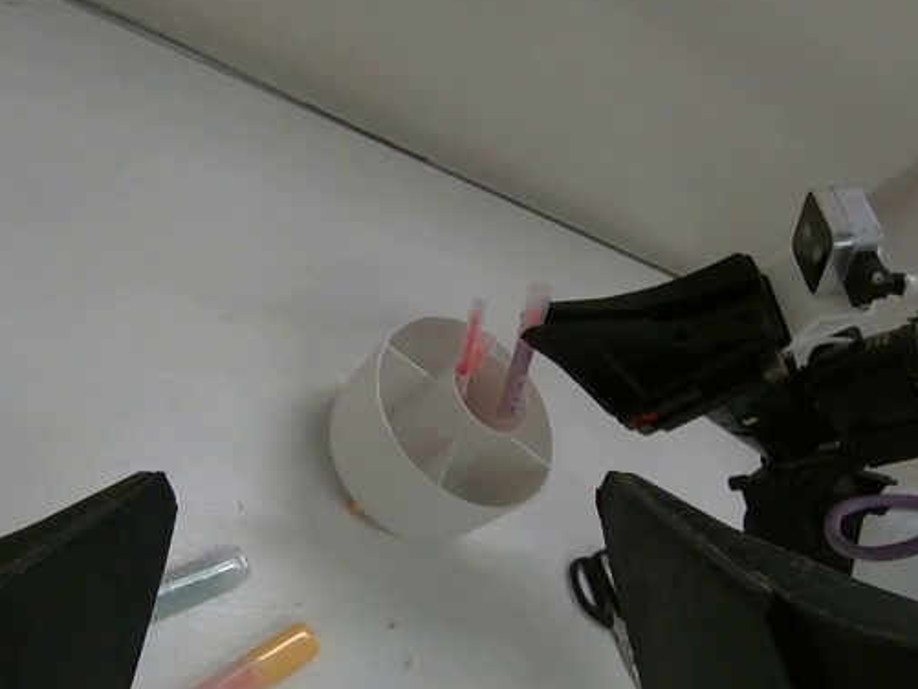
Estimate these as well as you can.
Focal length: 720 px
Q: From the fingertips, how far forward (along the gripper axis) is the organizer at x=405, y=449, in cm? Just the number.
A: 19.7
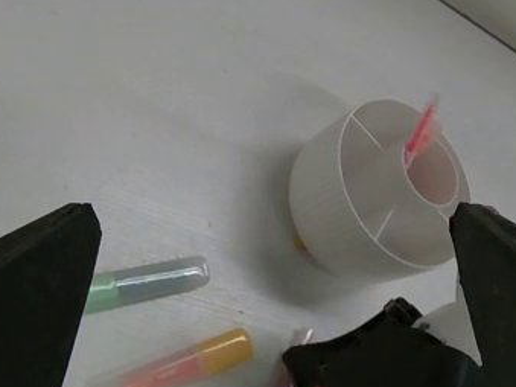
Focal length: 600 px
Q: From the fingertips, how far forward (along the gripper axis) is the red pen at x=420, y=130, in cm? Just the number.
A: 22.0
